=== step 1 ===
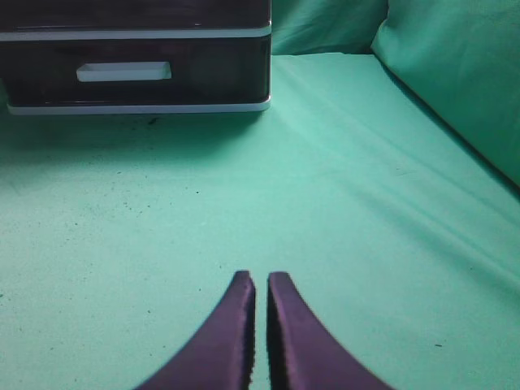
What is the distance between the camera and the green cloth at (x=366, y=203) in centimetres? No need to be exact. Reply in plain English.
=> Around 35 centimeters.
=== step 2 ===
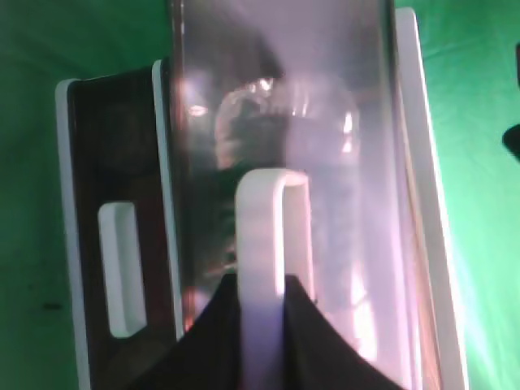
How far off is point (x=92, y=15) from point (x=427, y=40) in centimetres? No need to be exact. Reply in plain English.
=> approx 40 centimeters
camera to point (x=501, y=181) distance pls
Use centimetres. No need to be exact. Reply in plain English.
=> Close to 46 centimeters.
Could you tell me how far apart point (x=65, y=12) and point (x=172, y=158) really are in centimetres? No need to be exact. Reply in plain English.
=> That's roughly 21 centimeters.
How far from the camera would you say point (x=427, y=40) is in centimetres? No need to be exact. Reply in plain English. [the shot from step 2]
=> Close to 50 centimeters.
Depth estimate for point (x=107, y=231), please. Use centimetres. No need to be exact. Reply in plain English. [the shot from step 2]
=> 30 centimeters or so.
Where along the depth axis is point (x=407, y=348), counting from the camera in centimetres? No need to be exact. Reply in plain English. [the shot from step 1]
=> Roughly 24 centimeters from the viewpoint.
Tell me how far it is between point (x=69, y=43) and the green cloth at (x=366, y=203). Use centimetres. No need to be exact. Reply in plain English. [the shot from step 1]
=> Looks like 37 centimeters.
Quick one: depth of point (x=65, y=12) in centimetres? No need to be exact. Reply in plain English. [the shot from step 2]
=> It's 40 centimeters away.
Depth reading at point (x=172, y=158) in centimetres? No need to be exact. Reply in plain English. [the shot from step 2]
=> It's 33 centimeters away.
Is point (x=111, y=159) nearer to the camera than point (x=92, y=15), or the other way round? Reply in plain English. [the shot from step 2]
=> Looks like point (x=111, y=159).
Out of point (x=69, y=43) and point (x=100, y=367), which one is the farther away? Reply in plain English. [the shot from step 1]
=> I'd go with point (x=69, y=43).
